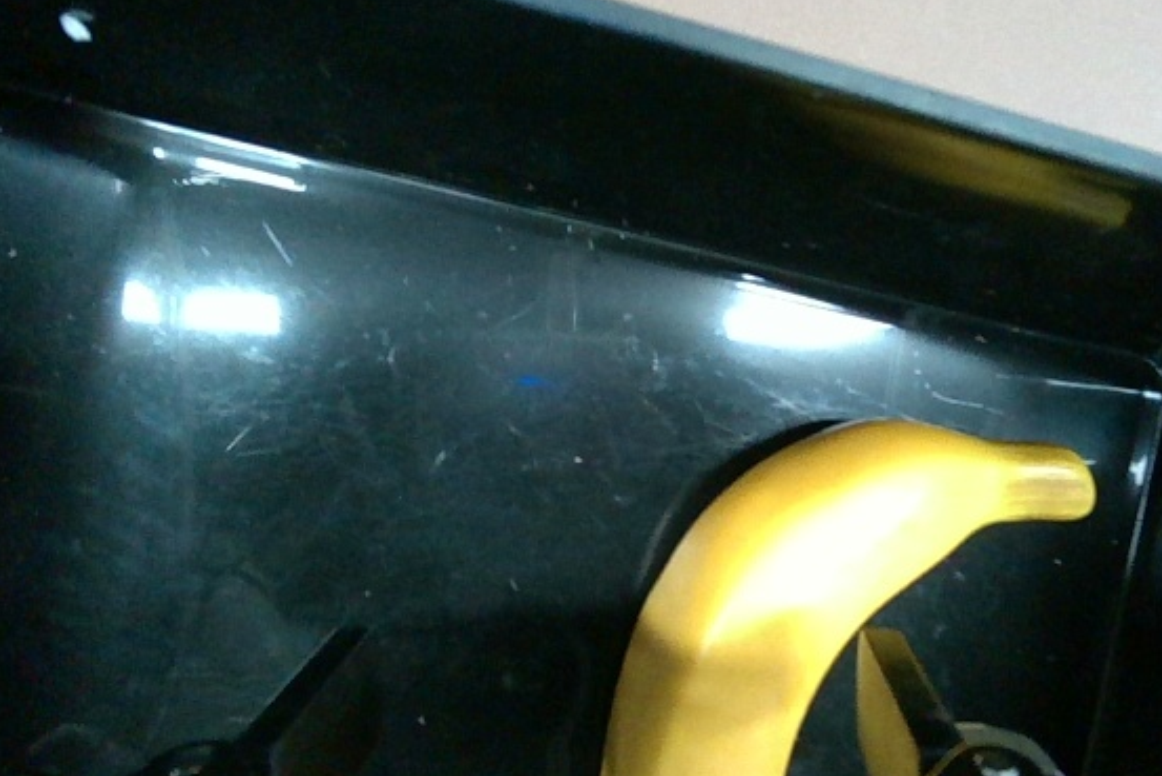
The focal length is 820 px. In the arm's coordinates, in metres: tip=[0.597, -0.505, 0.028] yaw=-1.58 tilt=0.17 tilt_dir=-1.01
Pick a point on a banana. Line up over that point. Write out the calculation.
Banana: pixel (843, 518)
Going straight down, the gripper lands at: (613, 649)
Gap right in the image ~ 0.045 m
Gap up in the image ~ 0.031 m
Image right, in the arm's axes = (cos(yaw), sin(yaw)) = (cos(-1.58), sin(-1.58)) = (-0.009, -1.000)
Image up, in the arm's axes = (-sin(yaw), cos(yaw)) = (1.000, -0.009)
Move = gap right * image right + gap up * image up = 0.045 * (-0.009, -1.000) + 0.031 * (1.000, -0.009) = (0.031, -0.045) m
New position = tip + move = (0.597, -0.505) + (0.031, -0.045) = (0.628, -0.550) m
Distance to move = sqrt(0.031**2 + (-0.045)**2) = 0.055 m
Already lined up (within 0.02 m)? 0.055 >= 0.02, so no
